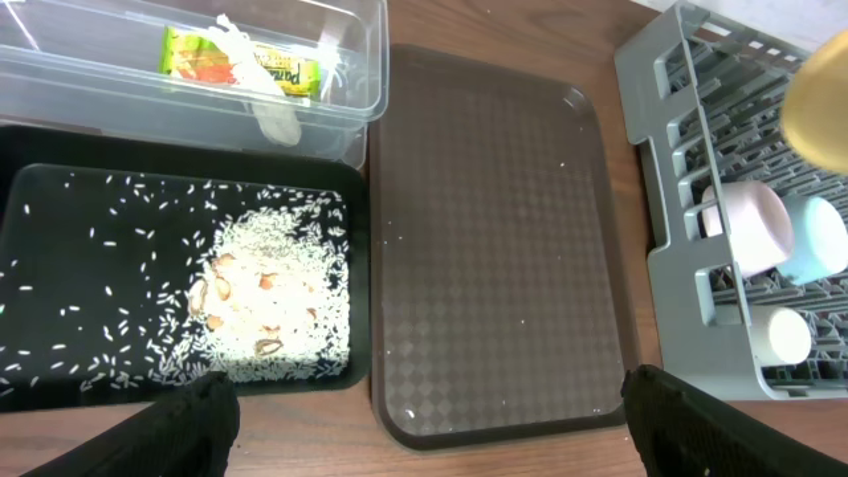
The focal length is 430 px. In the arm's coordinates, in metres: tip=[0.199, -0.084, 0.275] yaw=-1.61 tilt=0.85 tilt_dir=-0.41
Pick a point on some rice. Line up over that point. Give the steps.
Rice: at (278, 305)
Spot straight below the gripper: (288, 382)
Offset right in the image ≈ -0.013 m
Offset up in the image ≈ 0.061 m
Image right, in the arm's axes = (cos(yaw), sin(yaw)) = (cos(-1.61), sin(-1.61)) = (-0.039, -0.999)
Image up, in the arm's axes = (-sin(yaw), cos(yaw)) = (0.999, -0.039)
Move = offset right × image right + offset up × image up = -0.013 × (-0.039, -0.999) + 0.061 × (0.999, -0.039) = (0.061, 0.011) m
Target = tip + move = (0.199, -0.084) + (0.061, 0.011) = (0.260, -0.073) m
Distance to move = √(0.061² + 0.011²) = 0.062 m
Lined up to begin with (within 0.02 m)? 0.062 ≥ 0.02, so no
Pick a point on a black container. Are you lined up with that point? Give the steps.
Black container: at (28, 186)
Spot straight below the gripper: (288, 382)
Offset right in the image ≈ -0.197 m
Offset up in the image ≈ 0.134 m
Image right, in the arm's axes = (cos(yaw), sin(yaw)) = (cos(-1.61), sin(-1.61)) = (-0.039, -0.999)
Image up, in the arm's axes = (-sin(yaw), cos(yaw)) = (0.999, -0.039)
Move = offset right × image right + offset up × image up = -0.197 × (-0.039, -0.999) + 0.134 × (0.999, -0.039) = (0.142, 0.192) m
Target = tip + move = (0.199, -0.084) + (0.142, 0.192) = (0.341, 0.108) m
Distance to move = √(0.142² + 0.192²) = 0.239 m
Lined up (within 0.02 m)? 0.239 ≥ 0.02, so no
